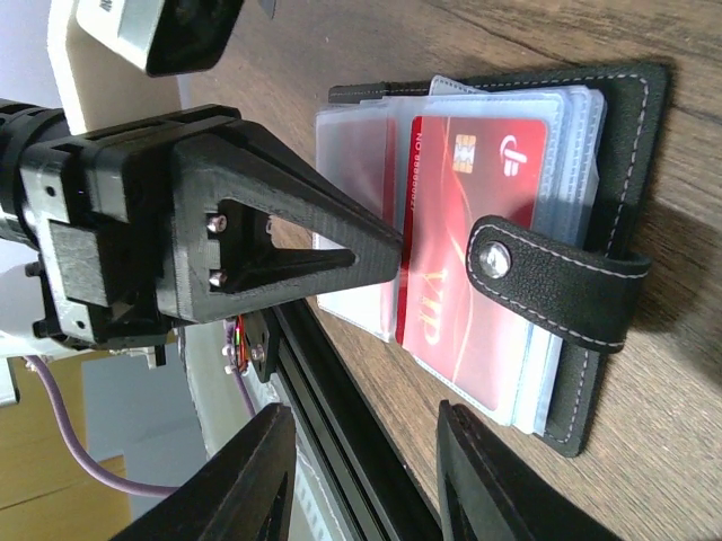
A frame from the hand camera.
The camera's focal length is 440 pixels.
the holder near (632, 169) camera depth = 10.0 centimeters.
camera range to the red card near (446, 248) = 14.5 centimeters.
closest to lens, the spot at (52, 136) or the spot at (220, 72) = The spot at (52, 136).
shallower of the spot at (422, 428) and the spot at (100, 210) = The spot at (100, 210).
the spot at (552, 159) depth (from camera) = 10.8 centimeters.
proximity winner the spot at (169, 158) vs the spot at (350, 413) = The spot at (169, 158).
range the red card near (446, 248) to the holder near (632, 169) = 5.8 centimeters.
